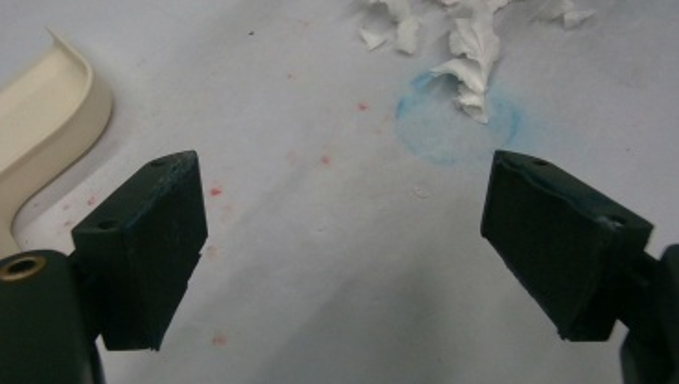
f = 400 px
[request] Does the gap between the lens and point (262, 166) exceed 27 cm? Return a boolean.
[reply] False
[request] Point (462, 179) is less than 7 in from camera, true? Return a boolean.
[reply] True
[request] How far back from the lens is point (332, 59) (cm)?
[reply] 18.6 cm
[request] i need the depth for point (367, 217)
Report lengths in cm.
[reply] 14.0 cm
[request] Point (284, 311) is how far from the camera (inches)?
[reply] 5.0 in
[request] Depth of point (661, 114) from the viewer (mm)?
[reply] 140 mm
